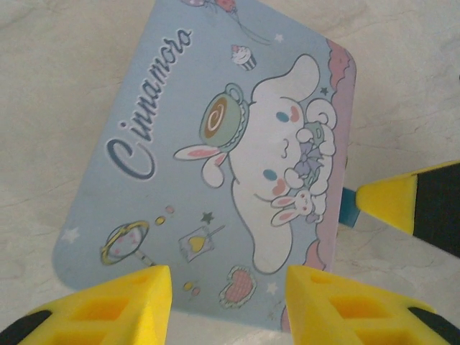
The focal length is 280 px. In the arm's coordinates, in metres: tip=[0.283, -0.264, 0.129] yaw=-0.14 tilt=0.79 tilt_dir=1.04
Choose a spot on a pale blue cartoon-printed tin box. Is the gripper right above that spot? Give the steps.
Pale blue cartoon-printed tin box: pixel (213, 179)
Where the gripper would land: (198, 272)
Gap right in the image ≈ 0.005 m
Gap up in the image ≈ 0.043 m
Image right, in the arm's axes = (cos(yaw), sin(yaw)) = (cos(-0.14), sin(-0.14)) = (0.990, -0.140)
Image up, in the arm's axes = (-sin(yaw), cos(yaw)) = (0.140, 0.990)
Move = gap right × image right + gap up × image up = 0.005 × (0.990, -0.140) + 0.043 × (0.140, 0.990) = (0.011, 0.042) m
Target = tip + move = (0.283, -0.264) + (0.011, 0.042) = (0.294, -0.222) m
Distance to move = √(0.011² + 0.042²) = 0.043 m
Lined up (within 0.02 m)? 0.043 ≥ 0.02, so no
